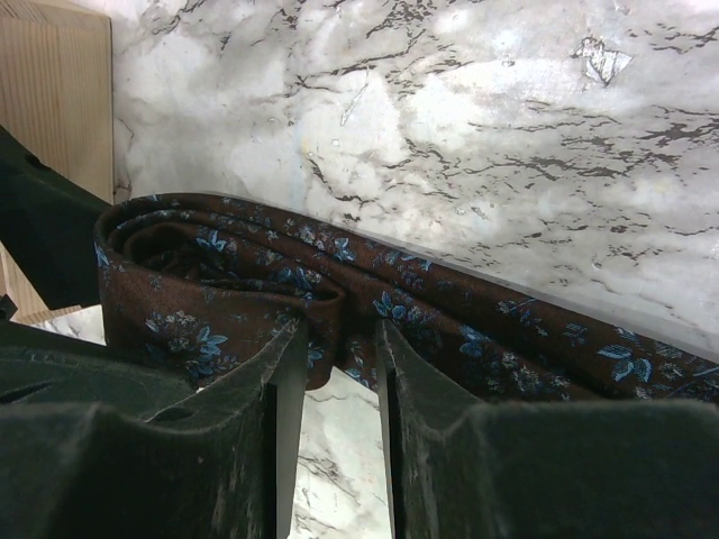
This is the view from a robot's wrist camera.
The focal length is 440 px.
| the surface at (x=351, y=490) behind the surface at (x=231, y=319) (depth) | 4.5 cm |
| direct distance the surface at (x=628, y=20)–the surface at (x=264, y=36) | 11.3 cm |
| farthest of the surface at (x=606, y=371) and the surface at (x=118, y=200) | the surface at (x=118, y=200) |
